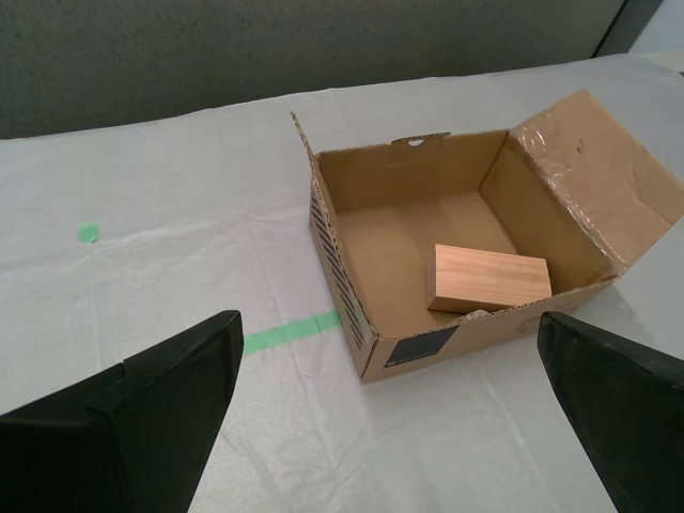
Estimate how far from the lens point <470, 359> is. 417 millimeters.
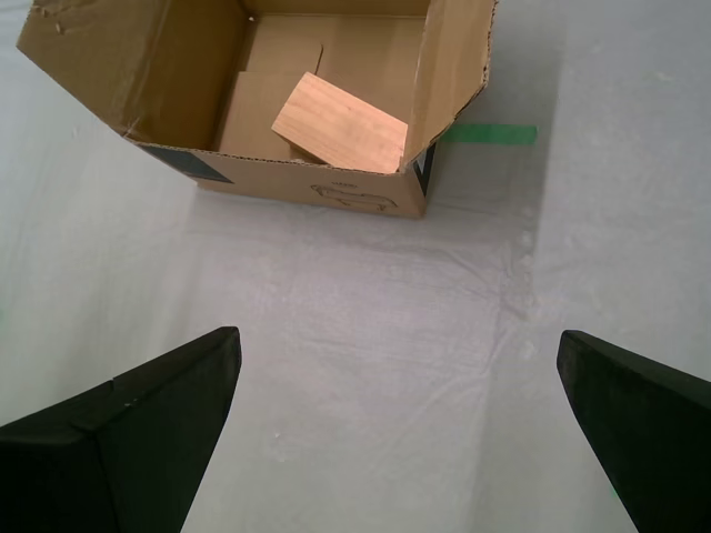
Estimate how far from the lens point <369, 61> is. 412 millimeters.
